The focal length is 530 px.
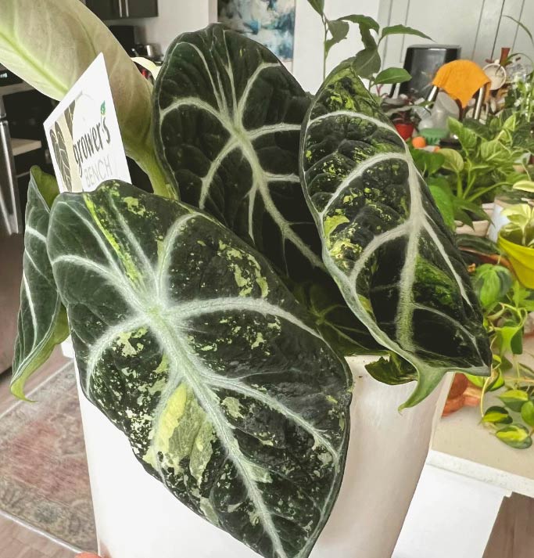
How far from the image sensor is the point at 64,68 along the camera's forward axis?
11.2 inches

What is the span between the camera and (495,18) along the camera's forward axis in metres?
3.99

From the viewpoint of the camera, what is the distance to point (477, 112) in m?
1.77

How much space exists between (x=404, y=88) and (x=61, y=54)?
2.71 meters

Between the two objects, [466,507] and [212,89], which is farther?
[466,507]

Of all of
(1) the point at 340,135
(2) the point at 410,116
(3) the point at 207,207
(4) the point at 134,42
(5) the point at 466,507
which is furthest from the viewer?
(4) the point at 134,42

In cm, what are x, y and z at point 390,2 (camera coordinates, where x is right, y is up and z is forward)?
(98, 219, 423)

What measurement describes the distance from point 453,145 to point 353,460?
1394 mm

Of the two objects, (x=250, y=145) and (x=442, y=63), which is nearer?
(x=250, y=145)

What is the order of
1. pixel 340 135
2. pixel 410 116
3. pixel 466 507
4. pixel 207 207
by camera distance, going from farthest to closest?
1. pixel 410 116
2. pixel 466 507
3. pixel 207 207
4. pixel 340 135

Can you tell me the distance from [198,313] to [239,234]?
0.34 feet

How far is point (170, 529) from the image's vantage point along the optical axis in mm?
283

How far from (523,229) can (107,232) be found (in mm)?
665

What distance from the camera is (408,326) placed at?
0.21m

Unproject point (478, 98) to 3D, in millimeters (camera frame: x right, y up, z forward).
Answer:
(707, 603, 1779)

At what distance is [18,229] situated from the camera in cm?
196

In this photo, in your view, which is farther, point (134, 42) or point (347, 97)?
point (134, 42)

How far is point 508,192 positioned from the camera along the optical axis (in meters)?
0.85

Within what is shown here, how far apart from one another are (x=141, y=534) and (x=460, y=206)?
1.68 ft

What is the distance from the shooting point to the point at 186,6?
354cm

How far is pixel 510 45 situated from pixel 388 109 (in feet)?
10.0

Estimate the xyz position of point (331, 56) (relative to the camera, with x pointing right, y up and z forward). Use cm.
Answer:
(53, 183, 440)

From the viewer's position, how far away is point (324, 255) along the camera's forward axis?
207 millimetres
